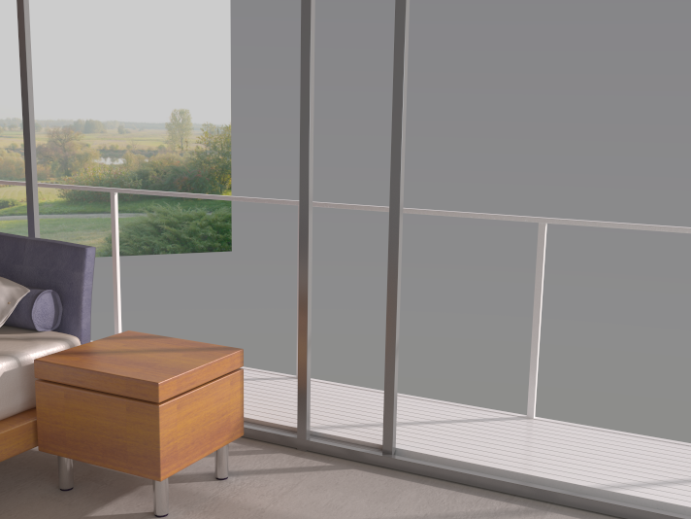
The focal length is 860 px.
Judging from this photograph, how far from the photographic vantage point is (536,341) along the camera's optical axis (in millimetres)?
4226

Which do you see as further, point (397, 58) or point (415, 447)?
point (415, 447)

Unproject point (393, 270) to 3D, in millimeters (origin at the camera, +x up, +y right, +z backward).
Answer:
(-49, 208, -3715)

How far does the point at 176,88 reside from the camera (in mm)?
23928

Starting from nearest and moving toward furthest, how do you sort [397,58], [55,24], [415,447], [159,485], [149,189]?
1. [159,485]
2. [397,58]
3. [415,447]
4. [55,24]
5. [149,189]

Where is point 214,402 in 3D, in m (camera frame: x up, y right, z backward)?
(-0.58, -0.53, -3.49)

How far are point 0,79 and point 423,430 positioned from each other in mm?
20934

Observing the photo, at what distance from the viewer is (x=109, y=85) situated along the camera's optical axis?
23208mm

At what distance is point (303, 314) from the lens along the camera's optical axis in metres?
3.91

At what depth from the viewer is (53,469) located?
3746 mm

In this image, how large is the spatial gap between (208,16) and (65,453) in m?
22.0

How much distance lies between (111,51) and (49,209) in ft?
14.8

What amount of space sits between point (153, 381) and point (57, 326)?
3.21 feet

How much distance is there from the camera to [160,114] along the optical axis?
939 inches

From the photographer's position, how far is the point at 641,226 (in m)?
3.92

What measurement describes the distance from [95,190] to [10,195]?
1876 cm

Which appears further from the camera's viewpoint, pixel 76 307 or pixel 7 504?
pixel 76 307

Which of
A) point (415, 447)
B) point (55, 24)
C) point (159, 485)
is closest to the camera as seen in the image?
point (159, 485)

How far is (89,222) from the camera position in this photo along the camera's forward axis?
23.5 meters

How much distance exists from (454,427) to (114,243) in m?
2.49

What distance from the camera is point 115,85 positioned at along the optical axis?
917 inches

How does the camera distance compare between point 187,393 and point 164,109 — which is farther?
point 164,109

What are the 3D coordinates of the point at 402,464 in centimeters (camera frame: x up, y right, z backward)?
(-90, 25, -378)
